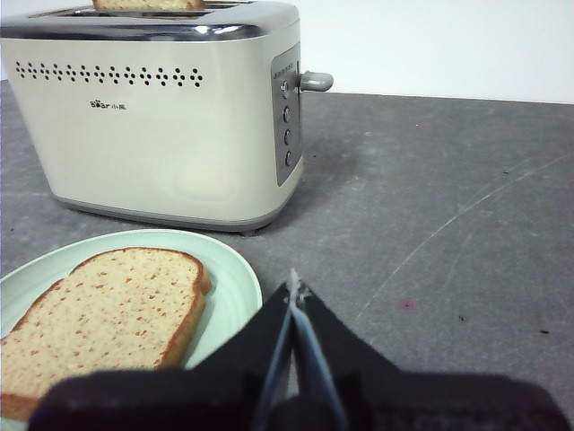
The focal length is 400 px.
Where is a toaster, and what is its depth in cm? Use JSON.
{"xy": [162, 117], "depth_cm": 31.0}
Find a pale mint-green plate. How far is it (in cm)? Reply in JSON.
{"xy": [234, 298], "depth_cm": 29.6}
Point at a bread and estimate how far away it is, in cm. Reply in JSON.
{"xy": [126, 310], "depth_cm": 27.1}
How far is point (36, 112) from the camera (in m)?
0.345
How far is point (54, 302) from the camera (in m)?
0.277
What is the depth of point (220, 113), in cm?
30.1
